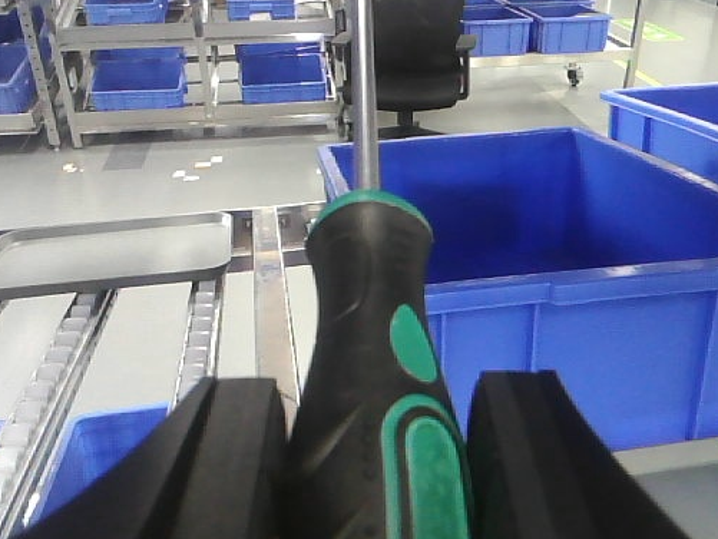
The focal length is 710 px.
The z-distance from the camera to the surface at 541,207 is 93.4 centimetres.
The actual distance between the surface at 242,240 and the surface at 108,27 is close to 252.9 centimetres.
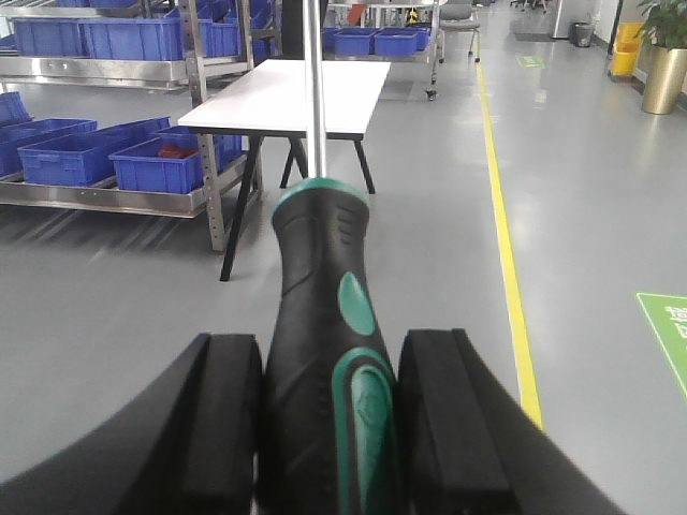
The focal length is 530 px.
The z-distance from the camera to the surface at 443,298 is 207.5 centimetres.
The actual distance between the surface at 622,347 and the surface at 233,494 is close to 205.3 centimetres.
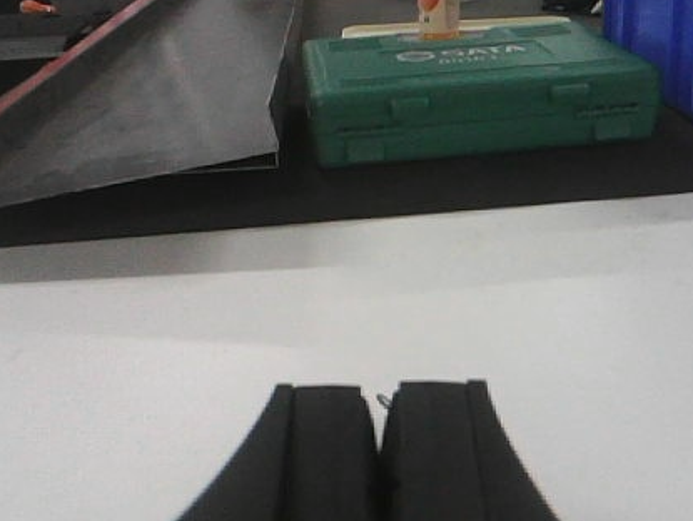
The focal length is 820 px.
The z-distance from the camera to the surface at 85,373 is 57.0 centimetres.
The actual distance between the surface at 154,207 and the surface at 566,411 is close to 45.5 centimetres.
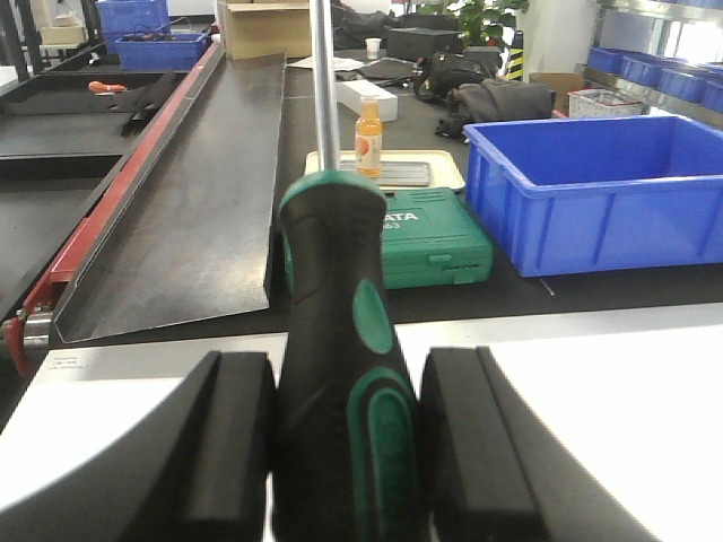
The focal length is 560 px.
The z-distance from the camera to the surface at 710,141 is 109.5 centimetres.
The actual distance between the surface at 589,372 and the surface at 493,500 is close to 82.3 centimetres.
